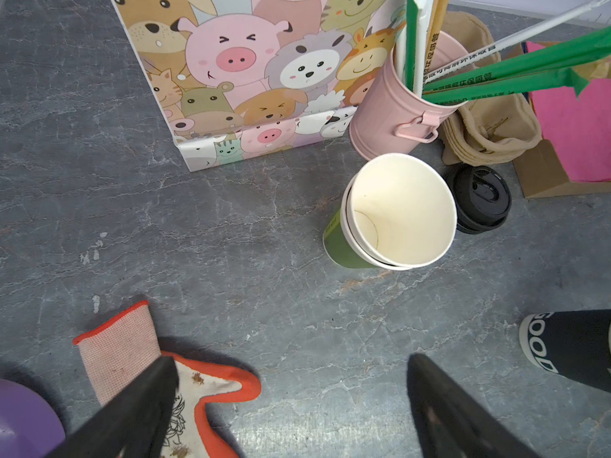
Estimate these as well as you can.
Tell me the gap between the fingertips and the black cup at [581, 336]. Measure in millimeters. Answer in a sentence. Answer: The black cup at [581, 336] sits 344 millimeters from the gripper's fingertips.
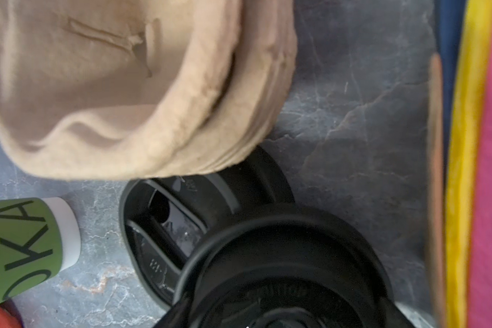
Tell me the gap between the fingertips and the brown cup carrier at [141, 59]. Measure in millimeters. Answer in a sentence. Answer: The brown cup carrier at [141, 59] sits 114 millimeters from the gripper's fingertips.
